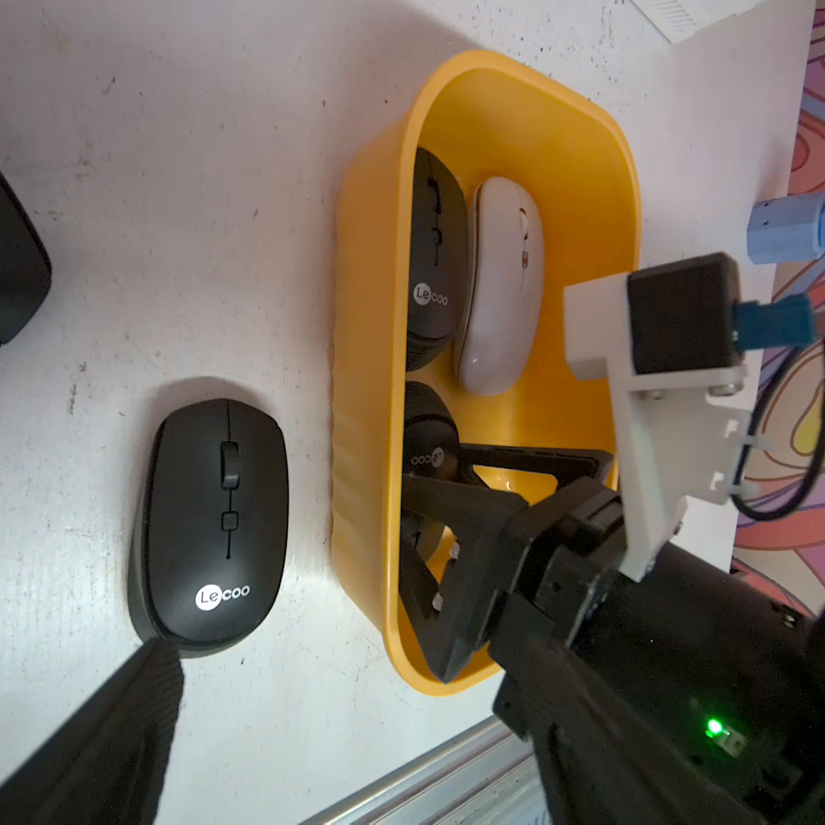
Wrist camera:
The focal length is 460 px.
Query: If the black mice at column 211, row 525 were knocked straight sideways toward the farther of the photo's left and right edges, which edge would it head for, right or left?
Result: right
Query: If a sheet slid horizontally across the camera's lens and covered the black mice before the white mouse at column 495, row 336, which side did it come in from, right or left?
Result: left
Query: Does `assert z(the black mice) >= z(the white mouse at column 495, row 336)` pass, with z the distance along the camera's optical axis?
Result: no
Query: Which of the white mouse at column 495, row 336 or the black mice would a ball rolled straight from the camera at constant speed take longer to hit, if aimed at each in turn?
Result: the white mouse
